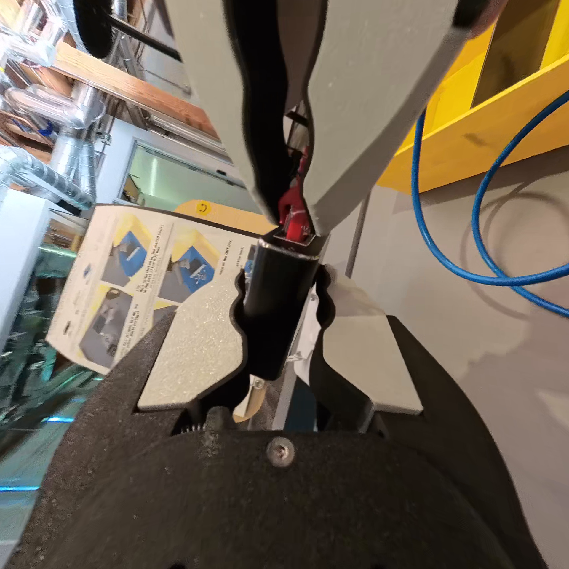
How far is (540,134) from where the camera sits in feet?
0.67

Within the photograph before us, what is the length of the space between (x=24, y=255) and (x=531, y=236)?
3140 mm

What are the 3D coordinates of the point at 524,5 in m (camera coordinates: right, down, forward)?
(0.236, -0.274, 0.234)

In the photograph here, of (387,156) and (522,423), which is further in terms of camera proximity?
(522,423)

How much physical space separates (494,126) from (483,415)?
0.833ft

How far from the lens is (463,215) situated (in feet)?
0.94

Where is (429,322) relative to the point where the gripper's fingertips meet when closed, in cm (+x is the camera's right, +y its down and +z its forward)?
(17.7, 5.5, 14.5)

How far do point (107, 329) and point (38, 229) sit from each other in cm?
266.3

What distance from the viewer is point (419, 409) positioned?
0.06 metres

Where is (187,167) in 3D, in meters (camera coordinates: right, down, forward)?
(-1.581, -1.900, 3.889)

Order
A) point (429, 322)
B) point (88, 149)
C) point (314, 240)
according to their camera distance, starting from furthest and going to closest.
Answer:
point (88, 149) > point (429, 322) > point (314, 240)

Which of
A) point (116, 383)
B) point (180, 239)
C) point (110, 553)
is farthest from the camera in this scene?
point (180, 239)

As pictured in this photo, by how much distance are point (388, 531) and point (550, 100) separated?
0.917ft

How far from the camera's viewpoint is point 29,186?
2.51m

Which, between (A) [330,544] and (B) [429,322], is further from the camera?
(B) [429,322]

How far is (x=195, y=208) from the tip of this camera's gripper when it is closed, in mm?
334

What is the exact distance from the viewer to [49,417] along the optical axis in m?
4.18

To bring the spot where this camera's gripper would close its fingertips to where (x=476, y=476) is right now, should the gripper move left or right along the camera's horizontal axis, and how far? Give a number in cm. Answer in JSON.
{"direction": "right", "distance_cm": 4.1}

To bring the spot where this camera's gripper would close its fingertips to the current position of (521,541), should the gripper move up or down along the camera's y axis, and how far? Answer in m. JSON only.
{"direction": "down", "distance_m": 0.054}

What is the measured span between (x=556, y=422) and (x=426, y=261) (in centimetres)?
19.4

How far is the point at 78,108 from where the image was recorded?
238.8cm

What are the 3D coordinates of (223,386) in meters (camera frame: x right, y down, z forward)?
(-0.017, 0.029, 0.067)

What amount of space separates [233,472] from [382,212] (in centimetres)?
45.8

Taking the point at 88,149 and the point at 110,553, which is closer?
the point at 110,553

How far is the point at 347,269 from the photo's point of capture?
486 mm

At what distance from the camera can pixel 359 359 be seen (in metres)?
0.07

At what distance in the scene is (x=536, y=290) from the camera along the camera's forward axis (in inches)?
8.11
